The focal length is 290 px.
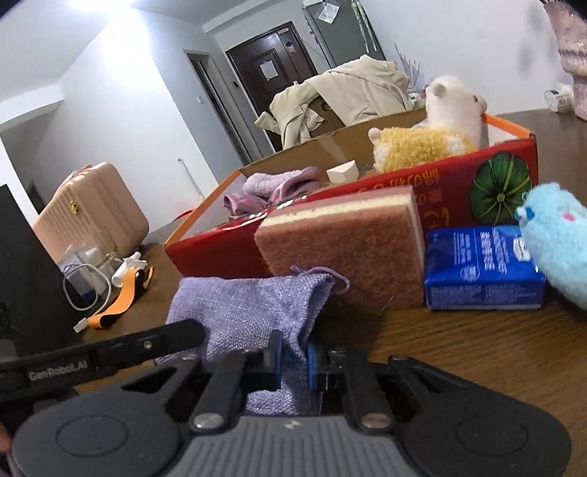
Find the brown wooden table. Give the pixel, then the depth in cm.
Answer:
(465, 358), 11.8 cm

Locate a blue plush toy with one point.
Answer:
(565,243)

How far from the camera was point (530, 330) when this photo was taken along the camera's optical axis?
108mm

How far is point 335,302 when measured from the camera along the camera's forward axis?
179 mm

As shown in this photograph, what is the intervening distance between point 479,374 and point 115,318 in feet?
1.412

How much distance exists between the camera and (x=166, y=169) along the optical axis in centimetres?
270.6

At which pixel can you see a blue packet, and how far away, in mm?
(481, 269), 131 mm

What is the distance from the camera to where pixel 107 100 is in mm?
2315

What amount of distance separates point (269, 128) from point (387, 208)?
1.035 meters

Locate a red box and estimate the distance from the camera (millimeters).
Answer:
(455, 192), 173 millimeters

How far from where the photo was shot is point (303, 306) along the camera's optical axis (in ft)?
0.441

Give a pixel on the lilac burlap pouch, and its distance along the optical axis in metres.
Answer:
[251,304], 0.155 metres

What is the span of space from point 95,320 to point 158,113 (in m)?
2.673

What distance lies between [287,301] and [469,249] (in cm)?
11.2

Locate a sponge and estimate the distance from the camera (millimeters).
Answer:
(343, 254), 161 millimeters

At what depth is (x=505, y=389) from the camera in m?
0.092

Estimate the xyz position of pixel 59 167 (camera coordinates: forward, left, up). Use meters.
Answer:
(2.755, 3.080, 1.061)

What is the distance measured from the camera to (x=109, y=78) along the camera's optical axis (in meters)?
2.184

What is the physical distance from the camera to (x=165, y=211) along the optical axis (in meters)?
2.960

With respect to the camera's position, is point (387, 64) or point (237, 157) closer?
point (387, 64)

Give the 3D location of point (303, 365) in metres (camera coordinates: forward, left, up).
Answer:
(0.123, -0.005, -0.059)

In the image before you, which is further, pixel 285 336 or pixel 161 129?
pixel 161 129

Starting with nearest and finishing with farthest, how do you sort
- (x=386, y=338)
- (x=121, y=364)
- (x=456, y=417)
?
(x=456, y=417), (x=121, y=364), (x=386, y=338)
